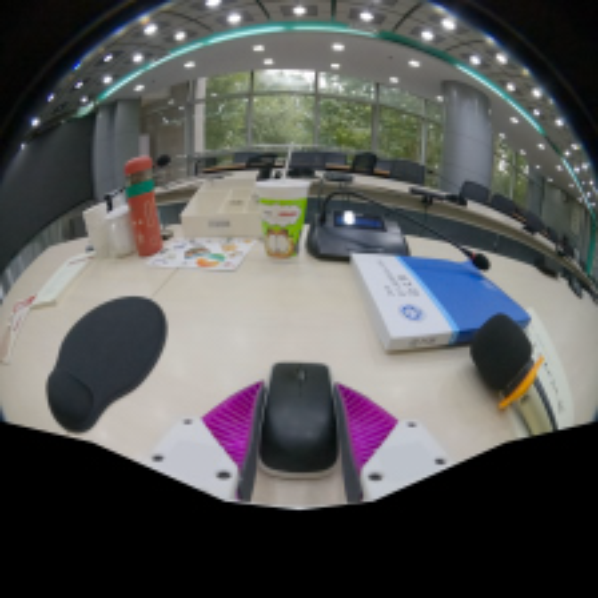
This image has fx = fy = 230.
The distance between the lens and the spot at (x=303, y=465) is 5 in.
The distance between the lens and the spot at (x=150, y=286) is 13 in.
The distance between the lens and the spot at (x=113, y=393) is 7 in.
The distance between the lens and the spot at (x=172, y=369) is 8 in.
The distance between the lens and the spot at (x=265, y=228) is 15 in.
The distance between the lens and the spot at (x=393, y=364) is 9 in.
